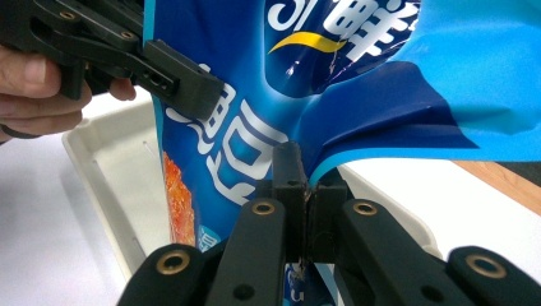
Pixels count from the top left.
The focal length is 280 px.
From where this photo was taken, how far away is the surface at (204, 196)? 14.6 cm.
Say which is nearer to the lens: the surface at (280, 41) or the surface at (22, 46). The surface at (280, 41).
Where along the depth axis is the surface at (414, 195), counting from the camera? 30.1 cm.
